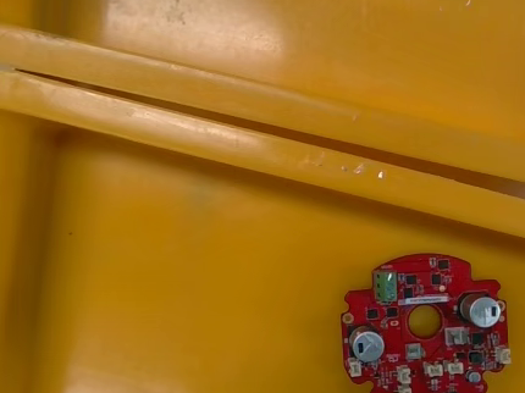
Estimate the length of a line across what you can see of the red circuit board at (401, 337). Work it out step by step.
Real size ≈ 9.0 cm
Endpoints: (343, 342), (507, 329)
Size in the image = √((507 − 343)² + (342 − 329)²) = 165 px
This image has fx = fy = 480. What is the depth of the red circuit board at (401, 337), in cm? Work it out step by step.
Depth = focal length × real size / size in the image = 480 × 9.0 / 165 = 26.2 cm
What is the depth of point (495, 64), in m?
0.242
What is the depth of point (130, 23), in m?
0.239
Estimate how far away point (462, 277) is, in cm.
26.1
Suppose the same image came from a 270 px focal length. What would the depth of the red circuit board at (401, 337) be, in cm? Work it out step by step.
Depth = focal length × real size / size in the image = 270 × 9.0 / 165 = 14.7 cm
